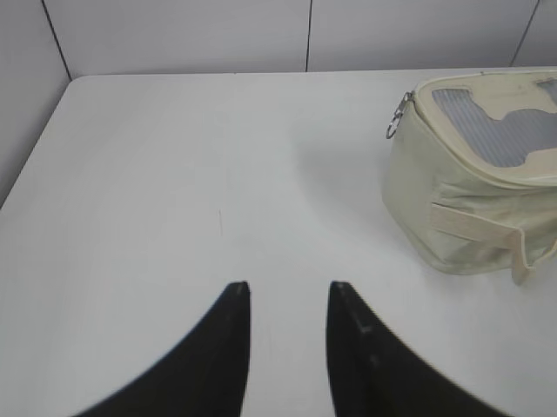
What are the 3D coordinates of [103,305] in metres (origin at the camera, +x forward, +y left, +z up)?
(0.347, 0.143, -0.088)

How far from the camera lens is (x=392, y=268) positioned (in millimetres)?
381

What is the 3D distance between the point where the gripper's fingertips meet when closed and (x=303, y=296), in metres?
0.24

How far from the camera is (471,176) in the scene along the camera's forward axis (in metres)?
0.28

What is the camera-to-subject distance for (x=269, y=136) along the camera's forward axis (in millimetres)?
508

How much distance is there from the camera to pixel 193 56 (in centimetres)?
59.5

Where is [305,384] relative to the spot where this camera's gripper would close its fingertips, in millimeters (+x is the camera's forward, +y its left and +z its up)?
(187, -16, -102)

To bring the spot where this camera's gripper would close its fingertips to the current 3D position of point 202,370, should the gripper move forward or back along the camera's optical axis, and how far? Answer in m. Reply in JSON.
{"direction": "back", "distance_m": 0.045}

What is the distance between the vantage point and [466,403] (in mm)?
66

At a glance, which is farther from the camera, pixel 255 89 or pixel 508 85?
pixel 255 89

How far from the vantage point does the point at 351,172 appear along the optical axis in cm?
46.8

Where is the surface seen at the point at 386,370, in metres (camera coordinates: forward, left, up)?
(0.075, -0.019, -0.030)

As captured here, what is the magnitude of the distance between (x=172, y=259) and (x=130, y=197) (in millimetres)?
93

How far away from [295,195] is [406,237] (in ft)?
0.38

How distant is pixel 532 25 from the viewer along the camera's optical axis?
0.61 metres

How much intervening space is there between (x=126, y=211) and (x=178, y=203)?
50 mm

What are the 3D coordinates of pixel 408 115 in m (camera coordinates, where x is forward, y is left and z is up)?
(0.337, -0.100, 0.064)

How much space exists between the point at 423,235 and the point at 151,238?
0.798ft

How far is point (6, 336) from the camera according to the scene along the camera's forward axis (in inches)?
12.86

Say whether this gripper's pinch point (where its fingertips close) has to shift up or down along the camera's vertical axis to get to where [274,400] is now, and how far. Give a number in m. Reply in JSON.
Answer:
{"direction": "down", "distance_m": 0.110}

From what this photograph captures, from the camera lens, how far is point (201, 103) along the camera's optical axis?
0.55 meters

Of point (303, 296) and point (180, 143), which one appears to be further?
point (180, 143)

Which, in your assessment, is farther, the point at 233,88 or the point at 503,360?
the point at 233,88

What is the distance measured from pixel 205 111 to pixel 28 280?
0.909 ft

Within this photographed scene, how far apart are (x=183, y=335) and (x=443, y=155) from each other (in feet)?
0.77
